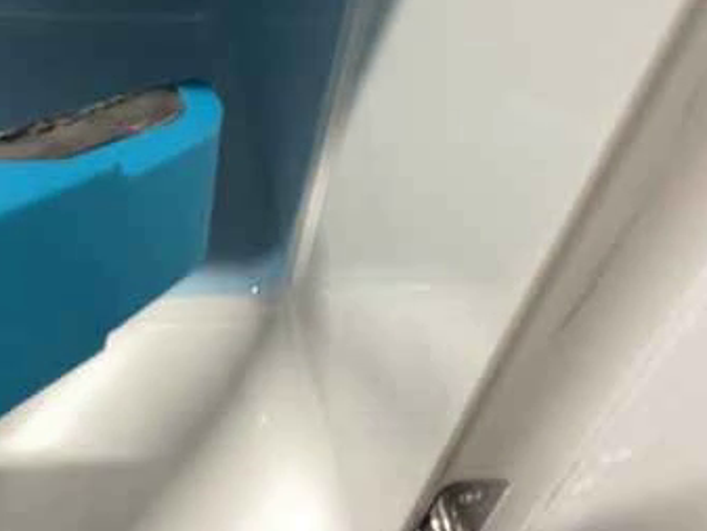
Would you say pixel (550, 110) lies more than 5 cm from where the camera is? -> Yep.
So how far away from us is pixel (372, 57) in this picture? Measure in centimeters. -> Roughly 17.0 cm.
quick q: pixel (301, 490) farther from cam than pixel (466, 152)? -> Yep.
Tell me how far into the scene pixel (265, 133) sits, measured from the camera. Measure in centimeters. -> Maybe 24.9 cm.
